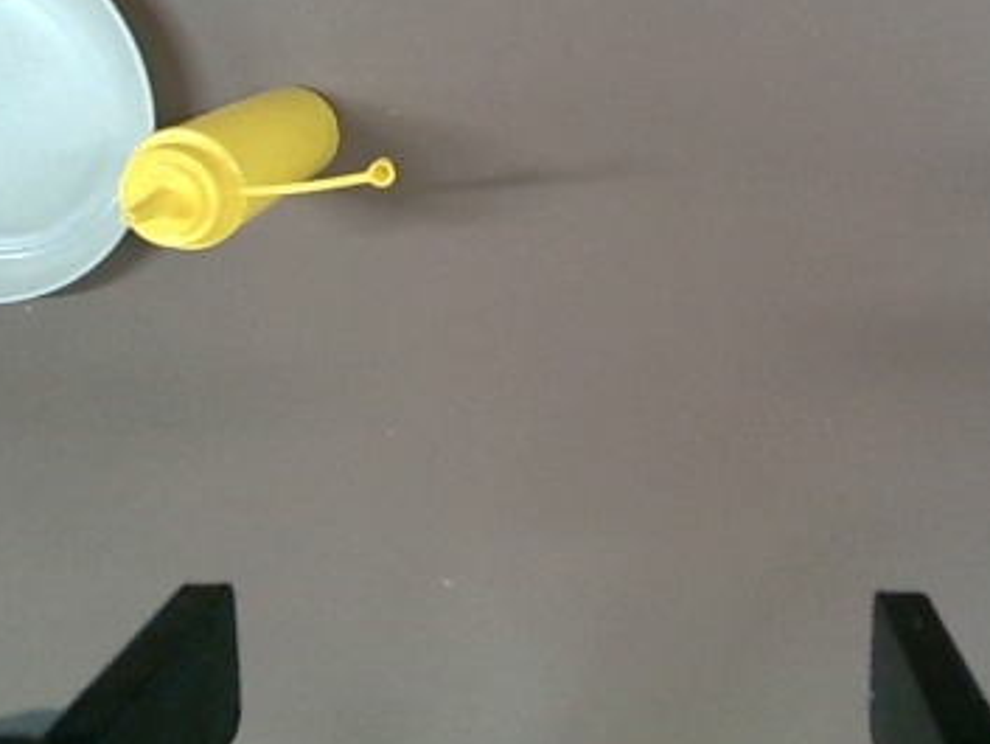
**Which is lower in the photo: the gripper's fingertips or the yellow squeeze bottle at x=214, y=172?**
the gripper's fingertips

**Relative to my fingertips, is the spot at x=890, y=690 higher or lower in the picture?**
lower

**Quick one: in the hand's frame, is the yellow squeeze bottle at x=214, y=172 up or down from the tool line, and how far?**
5.0 cm up

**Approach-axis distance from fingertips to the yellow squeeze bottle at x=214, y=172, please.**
24.6 cm

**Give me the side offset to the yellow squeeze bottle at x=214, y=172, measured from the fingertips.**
14.3 cm to the left

